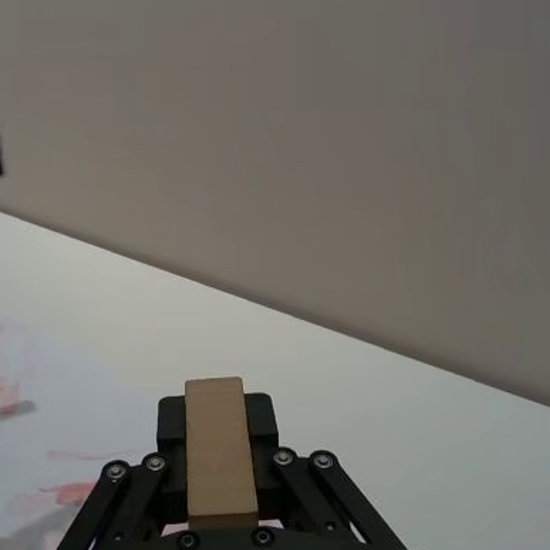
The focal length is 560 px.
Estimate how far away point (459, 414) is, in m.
0.346
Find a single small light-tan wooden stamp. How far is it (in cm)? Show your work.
Position in the image: (219, 454)
Opposite edges: (187, 454), (251, 450)
Size in pixels = √((251 - 187)² + (454 - 450)²) = 64 px
True size ≈ 1.6 cm
Distance from the camera = focal length × true size / size in pixels = 560 × 1.6 / 64 = 14.0 cm
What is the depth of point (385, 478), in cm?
31.0
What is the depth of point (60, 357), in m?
0.386
